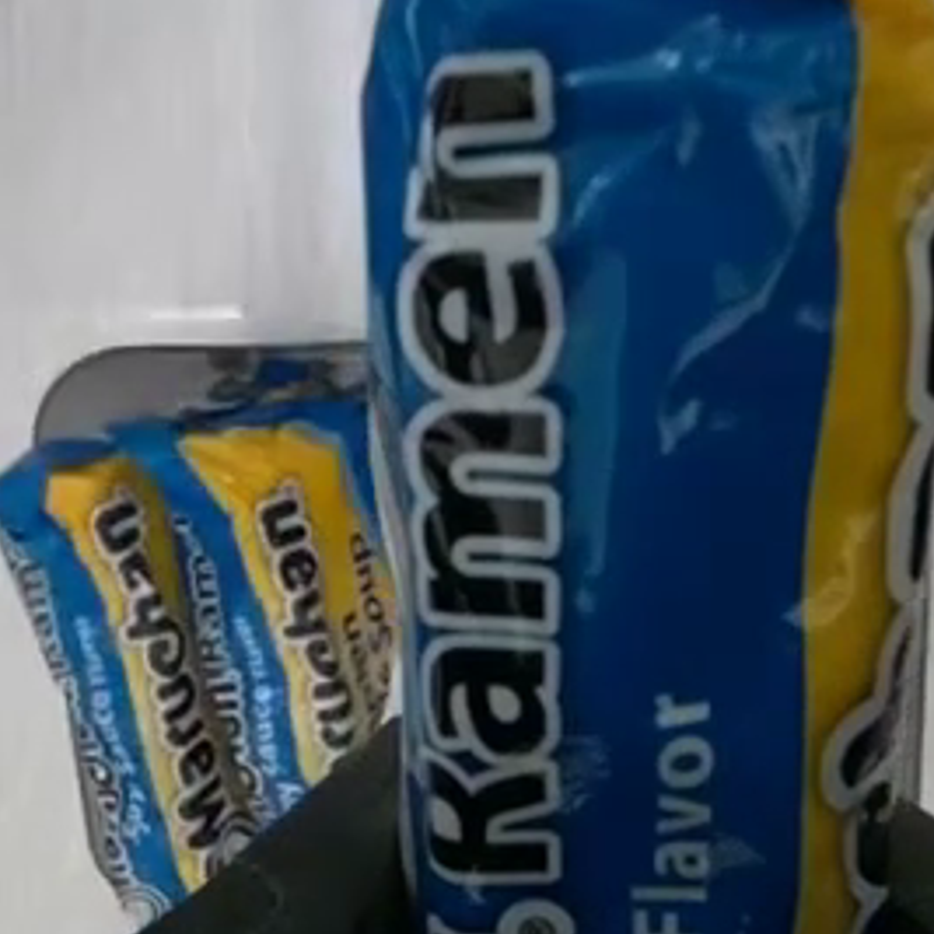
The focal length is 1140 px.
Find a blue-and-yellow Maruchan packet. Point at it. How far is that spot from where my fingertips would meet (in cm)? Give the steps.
Where the fingertips would meet: pixel (601, 764), depth ≈ 11.0 cm
Blue-and-yellow Maruchan packet: pixel (662, 103), depth ≈ 5.7 cm
Ahead = object depth − fingertip depth = 5.7 − 11.0 = -5.3 cm
Right of the fingertips ≈ -0.2 cm
Down from the fingertips ≈ -4.2 cm
Straight-line distance = √(ahead² + right² + down²) = √((-5.3)² + (-0.2)² + (-4.2)²) = 6.8 cm
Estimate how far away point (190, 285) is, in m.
0.33
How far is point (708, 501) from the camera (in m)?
0.06
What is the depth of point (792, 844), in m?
0.07
